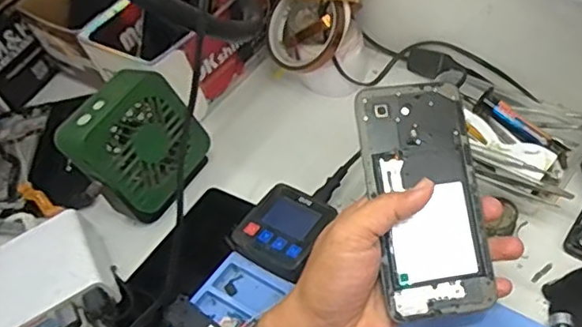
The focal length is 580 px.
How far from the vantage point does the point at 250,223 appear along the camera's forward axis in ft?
1.649

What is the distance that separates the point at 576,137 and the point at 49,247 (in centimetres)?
45.9

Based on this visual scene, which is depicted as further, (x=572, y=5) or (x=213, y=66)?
(x=213, y=66)

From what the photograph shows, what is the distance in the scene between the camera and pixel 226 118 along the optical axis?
2.127ft

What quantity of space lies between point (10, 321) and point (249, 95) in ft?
1.011

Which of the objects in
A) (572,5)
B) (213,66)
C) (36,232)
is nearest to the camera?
(572,5)

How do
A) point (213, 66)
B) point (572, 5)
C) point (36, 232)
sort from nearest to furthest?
1. point (572, 5)
2. point (36, 232)
3. point (213, 66)

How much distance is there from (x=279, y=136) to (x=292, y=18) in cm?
12.2

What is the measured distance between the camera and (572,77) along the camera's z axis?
53.0 cm

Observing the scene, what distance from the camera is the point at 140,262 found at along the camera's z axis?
1.805ft

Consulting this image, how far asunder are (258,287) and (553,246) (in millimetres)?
254

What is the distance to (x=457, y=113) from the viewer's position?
40.6 cm

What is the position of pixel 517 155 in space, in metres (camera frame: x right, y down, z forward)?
(0.207, -0.007, 0.502)

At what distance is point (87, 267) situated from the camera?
1.649 ft

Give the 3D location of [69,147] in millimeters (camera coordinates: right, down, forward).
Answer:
(-167, -10, 512)

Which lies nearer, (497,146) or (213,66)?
(497,146)

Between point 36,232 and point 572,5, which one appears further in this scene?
point 36,232

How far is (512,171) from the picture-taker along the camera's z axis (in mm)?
501

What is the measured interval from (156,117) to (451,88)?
0.262 metres

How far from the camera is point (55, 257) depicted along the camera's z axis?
0.512 metres

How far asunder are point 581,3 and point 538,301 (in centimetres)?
25.9

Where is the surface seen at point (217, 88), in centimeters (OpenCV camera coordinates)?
(-6.9, -7.7, 64.8)

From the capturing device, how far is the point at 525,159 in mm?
496
